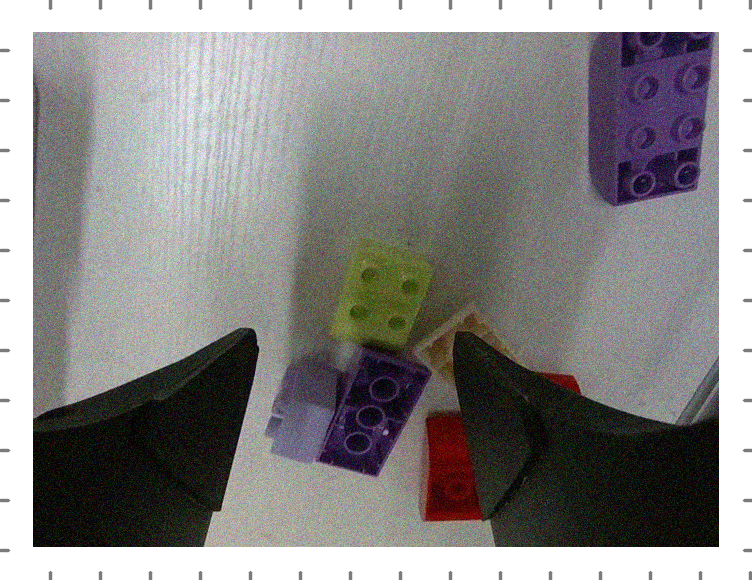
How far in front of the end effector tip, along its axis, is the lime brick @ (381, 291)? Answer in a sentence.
The lime brick @ (381, 291) is 2.5 centimetres ahead.
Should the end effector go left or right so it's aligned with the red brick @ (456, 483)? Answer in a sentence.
I'm going with right.
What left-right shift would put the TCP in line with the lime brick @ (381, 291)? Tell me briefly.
1.1 centimetres to the right, approximately.
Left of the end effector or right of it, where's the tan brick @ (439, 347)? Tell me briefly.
right
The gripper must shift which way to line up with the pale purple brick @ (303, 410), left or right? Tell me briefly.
Left for the pale purple brick @ (303, 410).
